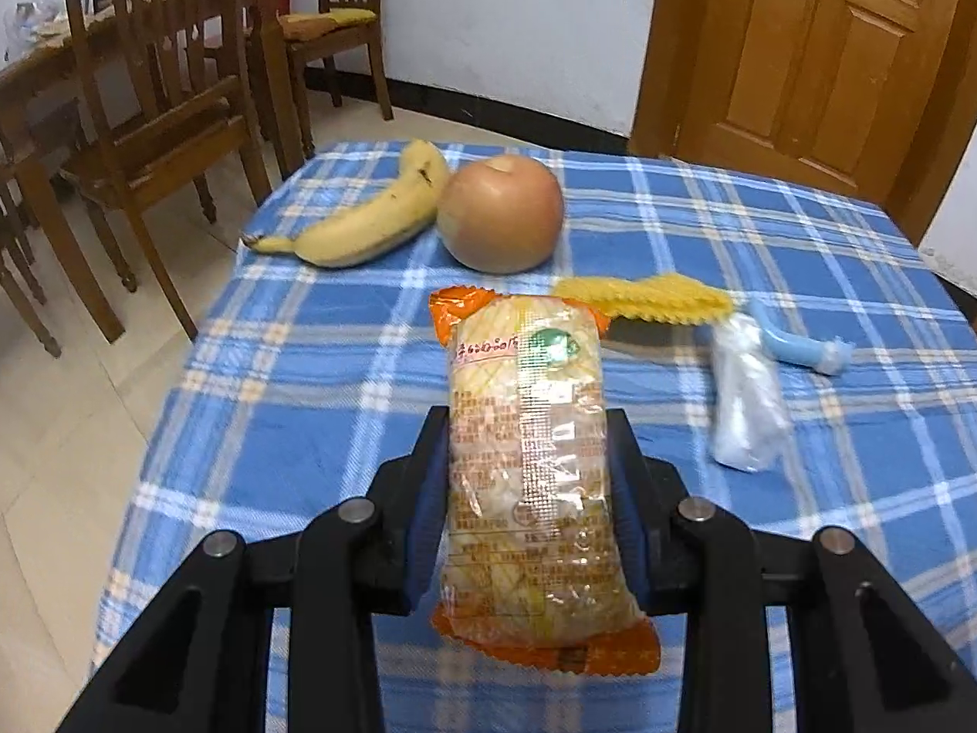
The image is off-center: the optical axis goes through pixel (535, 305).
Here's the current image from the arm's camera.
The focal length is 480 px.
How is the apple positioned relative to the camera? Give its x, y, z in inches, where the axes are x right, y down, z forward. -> (-0.6, -1.7, 9.2)
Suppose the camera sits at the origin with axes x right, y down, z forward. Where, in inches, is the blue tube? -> (5.8, 1.1, 9.0)
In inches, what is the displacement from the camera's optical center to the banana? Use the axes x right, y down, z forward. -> (-3.6, -1.5, 10.0)
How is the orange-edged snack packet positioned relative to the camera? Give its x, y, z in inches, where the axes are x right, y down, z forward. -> (0.0, 1.5, 3.9)
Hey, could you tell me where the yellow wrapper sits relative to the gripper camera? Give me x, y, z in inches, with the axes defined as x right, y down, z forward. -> (2.0, 0.0, 8.3)
